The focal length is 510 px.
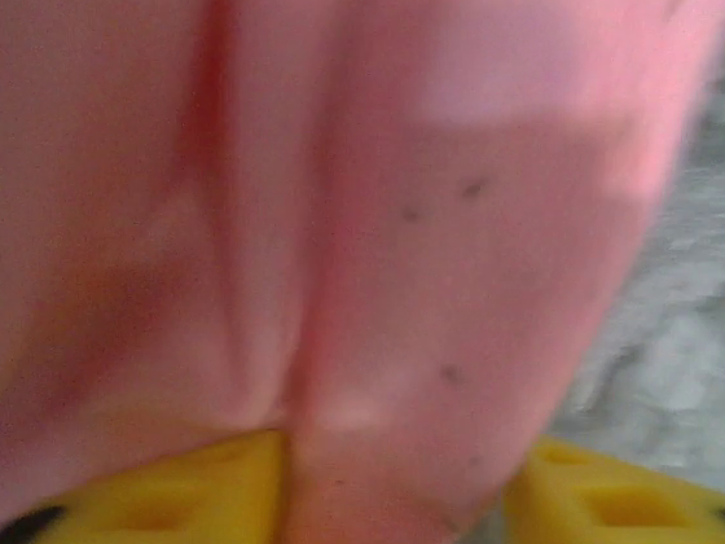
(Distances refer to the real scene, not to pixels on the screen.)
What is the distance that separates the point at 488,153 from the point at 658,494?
6.6 centimetres

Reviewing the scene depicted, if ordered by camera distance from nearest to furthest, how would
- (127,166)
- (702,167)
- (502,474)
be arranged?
(502,474)
(127,166)
(702,167)

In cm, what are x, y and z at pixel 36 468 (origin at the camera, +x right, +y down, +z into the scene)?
(-6.2, 3.7, 9.8)

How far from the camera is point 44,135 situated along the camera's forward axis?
106mm

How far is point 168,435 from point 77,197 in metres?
0.053

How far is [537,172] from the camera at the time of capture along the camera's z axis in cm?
10.3

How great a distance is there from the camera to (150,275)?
0.343ft

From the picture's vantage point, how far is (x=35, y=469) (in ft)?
0.321

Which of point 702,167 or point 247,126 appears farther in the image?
point 702,167

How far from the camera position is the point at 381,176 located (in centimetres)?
10.1

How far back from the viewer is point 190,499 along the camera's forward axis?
7.0cm

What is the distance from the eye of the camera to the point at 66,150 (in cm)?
10.7

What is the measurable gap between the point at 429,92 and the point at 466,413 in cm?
6.4

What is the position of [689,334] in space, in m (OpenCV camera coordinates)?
(0.075, 0.014, 0.113)

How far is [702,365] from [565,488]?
6.5cm

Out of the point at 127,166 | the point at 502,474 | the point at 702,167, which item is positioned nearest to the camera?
the point at 502,474

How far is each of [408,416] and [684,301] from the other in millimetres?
76

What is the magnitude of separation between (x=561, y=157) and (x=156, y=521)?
0.322 ft

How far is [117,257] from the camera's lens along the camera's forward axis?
0.348ft

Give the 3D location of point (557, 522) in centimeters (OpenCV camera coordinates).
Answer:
(2.5, 3.3, 6.5)

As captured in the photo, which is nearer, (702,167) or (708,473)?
(708,473)

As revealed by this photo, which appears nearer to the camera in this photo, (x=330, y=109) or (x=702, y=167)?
(x=330, y=109)

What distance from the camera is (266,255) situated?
101 millimetres
